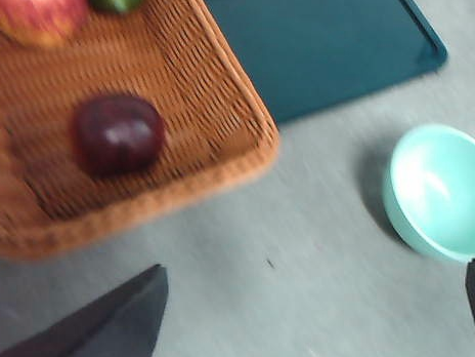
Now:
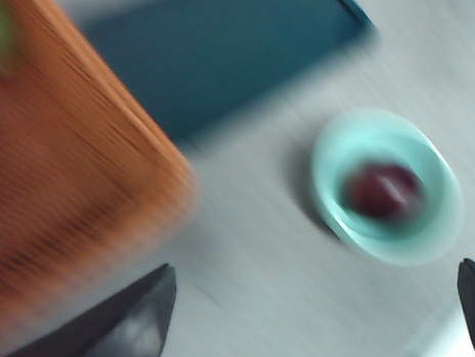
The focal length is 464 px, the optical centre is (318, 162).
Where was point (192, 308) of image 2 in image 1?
[259, 278]
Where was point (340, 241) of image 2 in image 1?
[405, 246]
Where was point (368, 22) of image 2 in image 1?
[443, 50]
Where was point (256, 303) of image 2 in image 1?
[317, 286]
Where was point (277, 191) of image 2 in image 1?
[347, 187]
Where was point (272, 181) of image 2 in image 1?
[343, 177]
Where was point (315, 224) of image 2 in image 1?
[381, 227]
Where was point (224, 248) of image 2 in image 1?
[294, 229]
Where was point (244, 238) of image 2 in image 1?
[312, 224]
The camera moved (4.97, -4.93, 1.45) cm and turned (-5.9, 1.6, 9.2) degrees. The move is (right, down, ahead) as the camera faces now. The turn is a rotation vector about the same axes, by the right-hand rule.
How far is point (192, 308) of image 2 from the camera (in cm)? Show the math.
In image 1: (259, 278)
Lens distortion: small
With the camera's turn undone = (259, 278) rotated by (5.9, -1.6, -9.2) degrees = (262, 238)
Parallax in x = 262 − 192 = 70 px
Pixels from centre = 262 − 318 = -56 px
Depth = (focal length × move right − pixels from centre × move ahead) / parallax = (464 × 4.97 − (-56) × 1.45) / 70 = (2306.08 − (-81.2)) / 70 = 2387.28 / 70 = 34.1 cm
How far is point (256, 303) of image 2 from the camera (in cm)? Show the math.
In image 1: (317, 286)
Lens distortion: small
With the camera's turn undone = (317, 286) rotated by (5.9, -1.6, -9.2) degrees = (320, 236)
Parallax in y = 236 − 303 = -67 px
Pixels from centre = 236 − 162 = 74 px
Depth = (focal length × move down − pixels from centre × move ahead) / parallax = (464 × (-4.93) − 74 × 1.45) / (-67) = (-2287.52 − 107.3) / (-67) = -2394.82 / (-67) = 35.7 cm
